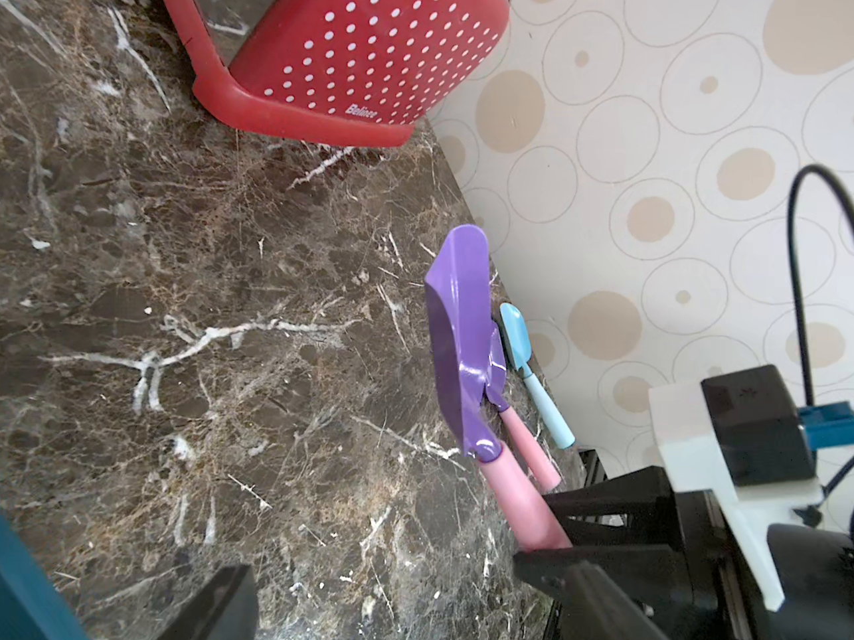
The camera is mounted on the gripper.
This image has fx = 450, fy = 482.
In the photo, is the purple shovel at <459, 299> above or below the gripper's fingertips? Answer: above
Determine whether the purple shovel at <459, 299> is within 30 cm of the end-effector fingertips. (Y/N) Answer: Y
